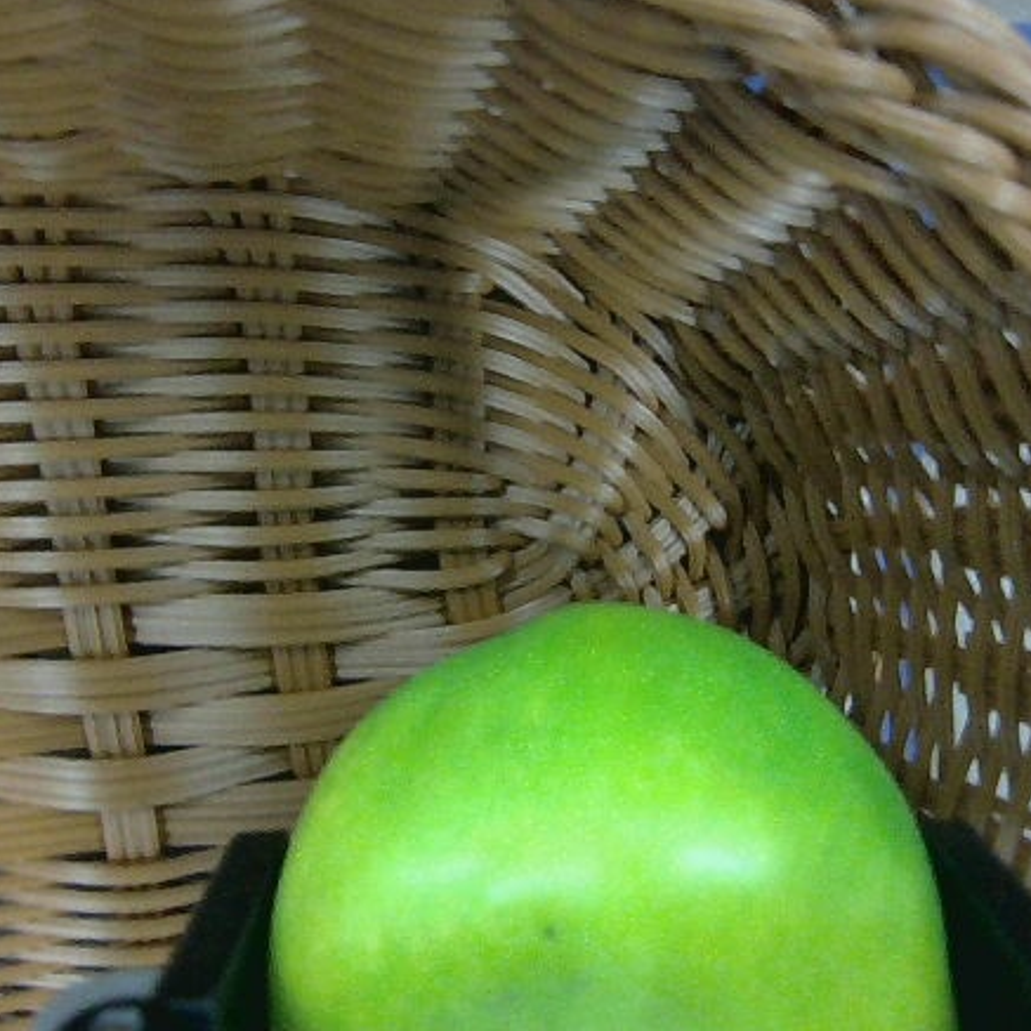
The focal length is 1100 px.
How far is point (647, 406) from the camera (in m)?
0.183
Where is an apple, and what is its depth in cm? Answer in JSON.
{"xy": [612, 819], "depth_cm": 11.7}
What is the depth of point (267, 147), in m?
0.154
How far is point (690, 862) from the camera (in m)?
0.116
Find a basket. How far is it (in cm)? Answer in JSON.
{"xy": [286, 293], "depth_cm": 16.9}
